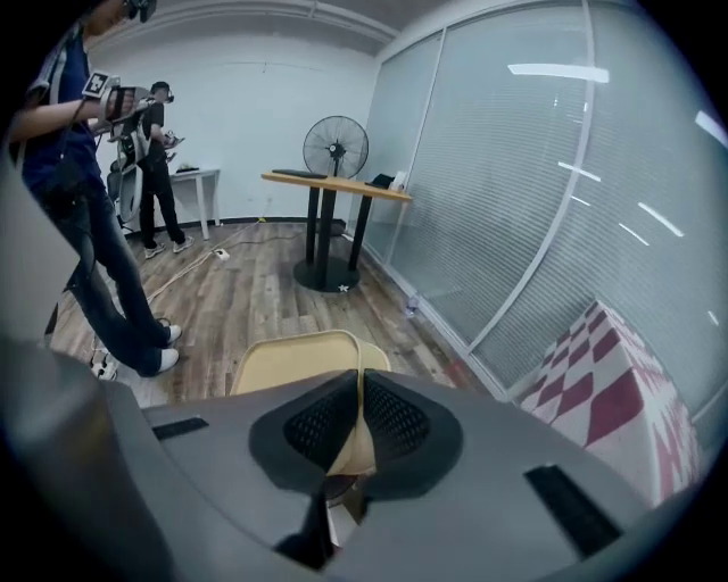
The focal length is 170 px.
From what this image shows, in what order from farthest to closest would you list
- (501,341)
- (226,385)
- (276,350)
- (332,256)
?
(332,256) → (501,341) → (226,385) → (276,350)

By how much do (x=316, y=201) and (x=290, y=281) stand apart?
657 mm

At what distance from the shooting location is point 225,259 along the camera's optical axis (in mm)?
1297

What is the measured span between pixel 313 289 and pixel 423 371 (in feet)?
3.001

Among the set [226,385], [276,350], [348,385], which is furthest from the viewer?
[226,385]

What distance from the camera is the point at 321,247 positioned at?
3.501 ft

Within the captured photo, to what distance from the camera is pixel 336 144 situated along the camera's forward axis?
165.3 cm

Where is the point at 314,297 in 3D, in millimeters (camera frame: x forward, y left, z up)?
(1176, 340, -71)

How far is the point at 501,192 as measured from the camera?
26.29 inches

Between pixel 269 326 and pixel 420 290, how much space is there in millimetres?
1074

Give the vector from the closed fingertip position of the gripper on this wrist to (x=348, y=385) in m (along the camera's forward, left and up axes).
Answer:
(-0.015, 0.001, -0.004)

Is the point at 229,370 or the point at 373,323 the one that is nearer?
the point at 229,370

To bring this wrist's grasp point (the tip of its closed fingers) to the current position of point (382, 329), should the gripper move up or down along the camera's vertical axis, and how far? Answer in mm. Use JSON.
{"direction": "down", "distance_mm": 216}

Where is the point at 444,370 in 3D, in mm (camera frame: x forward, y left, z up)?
(896, -474, -486)

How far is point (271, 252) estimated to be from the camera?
5.040ft

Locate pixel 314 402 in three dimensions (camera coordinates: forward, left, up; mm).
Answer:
(66, 21, -51)

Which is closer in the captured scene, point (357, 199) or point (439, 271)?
point (439, 271)

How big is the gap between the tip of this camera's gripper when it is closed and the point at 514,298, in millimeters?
944

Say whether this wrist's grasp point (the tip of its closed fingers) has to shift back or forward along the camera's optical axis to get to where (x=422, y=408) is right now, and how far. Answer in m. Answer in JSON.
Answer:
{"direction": "back", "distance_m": 0.046}

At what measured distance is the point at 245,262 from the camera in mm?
1330

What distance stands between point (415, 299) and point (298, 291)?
0.831m

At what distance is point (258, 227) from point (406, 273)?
1.932 metres

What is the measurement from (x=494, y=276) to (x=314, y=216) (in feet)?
4.318

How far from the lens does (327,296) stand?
3.992 ft

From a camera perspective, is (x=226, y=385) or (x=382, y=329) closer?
(x=226, y=385)

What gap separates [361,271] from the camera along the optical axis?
1.609 metres

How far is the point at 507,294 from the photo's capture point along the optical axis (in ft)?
2.337
